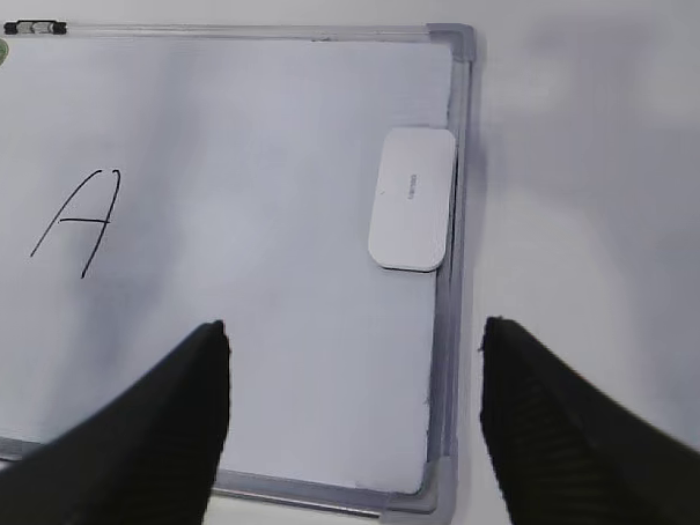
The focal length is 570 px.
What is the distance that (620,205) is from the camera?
470mm

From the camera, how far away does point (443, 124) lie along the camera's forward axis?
0.52 metres

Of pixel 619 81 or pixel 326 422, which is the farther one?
pixel 619 81

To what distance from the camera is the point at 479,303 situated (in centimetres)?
45.6

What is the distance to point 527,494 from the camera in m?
0.10

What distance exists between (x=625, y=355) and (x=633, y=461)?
0.40 meters

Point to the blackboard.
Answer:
(216, 482)

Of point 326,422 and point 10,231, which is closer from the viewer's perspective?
point 326,422

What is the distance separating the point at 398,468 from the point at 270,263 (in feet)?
0.64

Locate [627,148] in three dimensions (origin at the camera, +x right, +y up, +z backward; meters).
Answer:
(0.241, 0.099, -0.489)

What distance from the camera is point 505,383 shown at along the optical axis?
0.341 feet

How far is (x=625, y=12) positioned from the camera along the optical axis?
54.3 cm

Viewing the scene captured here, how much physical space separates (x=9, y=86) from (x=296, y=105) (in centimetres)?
32.4

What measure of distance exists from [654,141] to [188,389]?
1.653 feet

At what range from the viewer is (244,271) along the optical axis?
48.8 cm

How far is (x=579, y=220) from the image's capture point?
47.1 cm

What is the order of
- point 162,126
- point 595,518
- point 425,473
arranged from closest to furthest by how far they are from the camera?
point 595,518, point 425,473, point 162,126

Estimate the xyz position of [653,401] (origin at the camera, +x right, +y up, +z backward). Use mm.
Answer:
(217, -99, -411)
